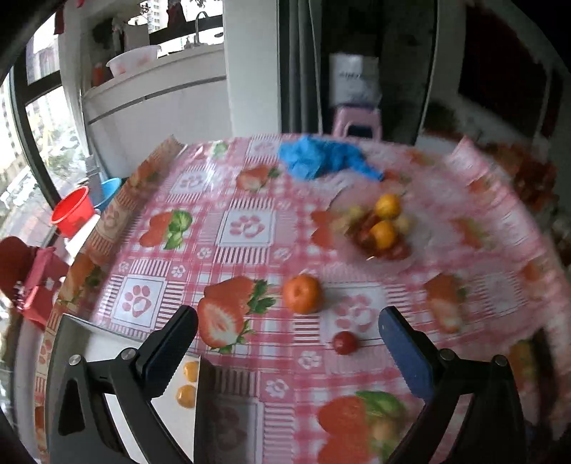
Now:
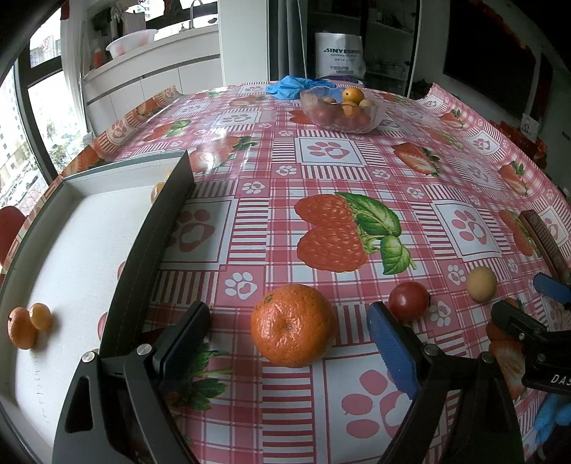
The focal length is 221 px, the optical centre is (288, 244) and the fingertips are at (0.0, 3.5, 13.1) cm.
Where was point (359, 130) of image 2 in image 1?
[393, 269]
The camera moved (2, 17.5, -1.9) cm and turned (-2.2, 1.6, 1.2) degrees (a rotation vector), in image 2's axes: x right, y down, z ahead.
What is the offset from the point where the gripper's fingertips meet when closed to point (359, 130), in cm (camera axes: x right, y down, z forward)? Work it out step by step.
Same point in image 1: (393, 269)
Lens distortion: too large to triangulate
Estimated depth ≈ 26.5 cm
Right of the camera ≈ 10.0 cm
Down from the camera ≈ -15.7 cm
From the fingertips = (right, down, depth) - fingertips = (10.0, -15.7, 26.5) - (0.0, 3.5, 13.1) = (10.0, -19.2, 13.4) cm
If I closed now, would that point be between the fingertips? no
